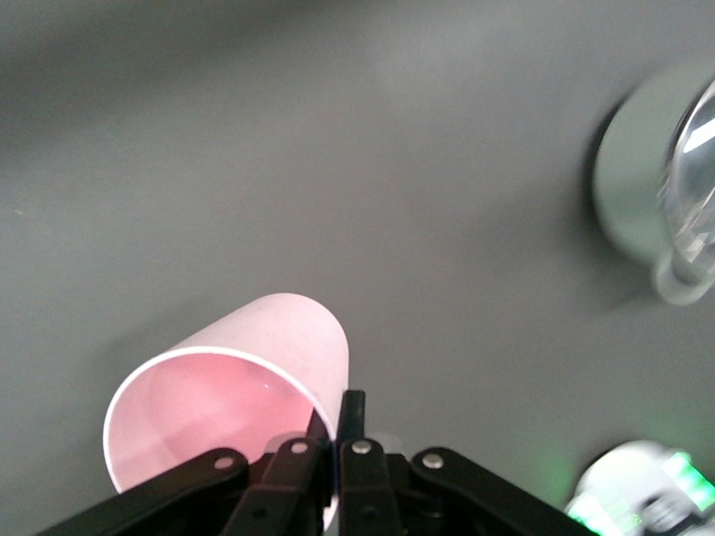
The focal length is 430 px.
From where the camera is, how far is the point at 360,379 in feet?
1.936

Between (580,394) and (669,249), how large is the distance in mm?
267

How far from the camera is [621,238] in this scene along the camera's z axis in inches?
21.19

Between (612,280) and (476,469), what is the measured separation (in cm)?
56.7

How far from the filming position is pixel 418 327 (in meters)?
0.580

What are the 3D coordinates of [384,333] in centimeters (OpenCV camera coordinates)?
(3.3, 8.5, 57.7)

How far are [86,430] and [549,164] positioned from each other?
27.37 inches

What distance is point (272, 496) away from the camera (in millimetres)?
110

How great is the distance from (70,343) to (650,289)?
2.547 feet

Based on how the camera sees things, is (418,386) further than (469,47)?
Yes

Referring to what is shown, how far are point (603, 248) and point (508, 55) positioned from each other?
0.920 feet

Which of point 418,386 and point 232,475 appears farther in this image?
point 418,386

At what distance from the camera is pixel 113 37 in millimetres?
465

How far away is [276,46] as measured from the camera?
48.2cm

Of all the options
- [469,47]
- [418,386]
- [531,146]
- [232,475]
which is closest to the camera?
[232,475]

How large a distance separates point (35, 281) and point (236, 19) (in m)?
0.391

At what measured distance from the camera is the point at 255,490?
0.368 ft

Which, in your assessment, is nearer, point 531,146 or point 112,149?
point 112,149

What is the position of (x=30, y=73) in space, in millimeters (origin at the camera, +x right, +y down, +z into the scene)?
(-358, -214, 466)

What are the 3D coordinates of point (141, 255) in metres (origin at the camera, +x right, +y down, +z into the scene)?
(-0.266, -0.018, 0.523)

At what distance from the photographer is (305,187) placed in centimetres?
52.2

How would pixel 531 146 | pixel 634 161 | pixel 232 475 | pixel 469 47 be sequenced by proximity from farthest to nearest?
1. pixel 531 146
2. pixel 469 47
3. pixel 634 161
4. pixel 232 475

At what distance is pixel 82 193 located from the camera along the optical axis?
1.640 ft
